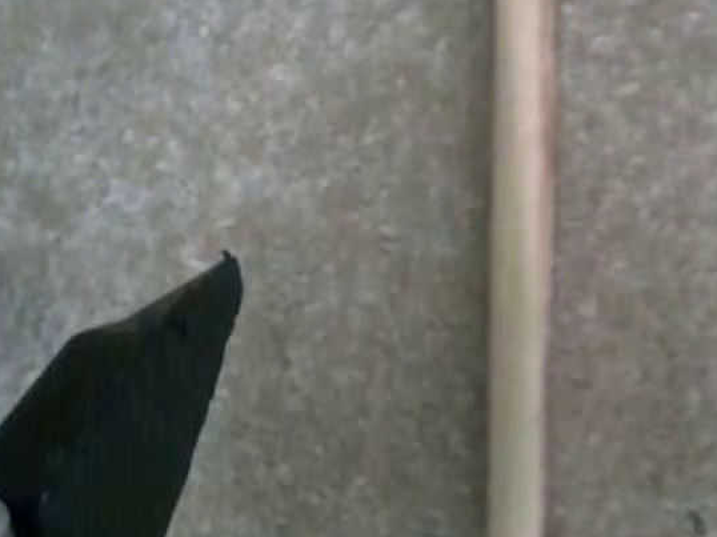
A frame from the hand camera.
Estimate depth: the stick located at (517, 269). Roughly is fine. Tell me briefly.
It's about 167 mm away.
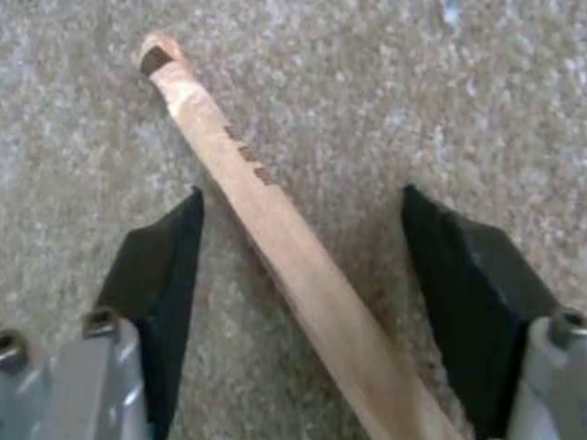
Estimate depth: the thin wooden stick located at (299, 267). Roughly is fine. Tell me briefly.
It's about 122 mm away.
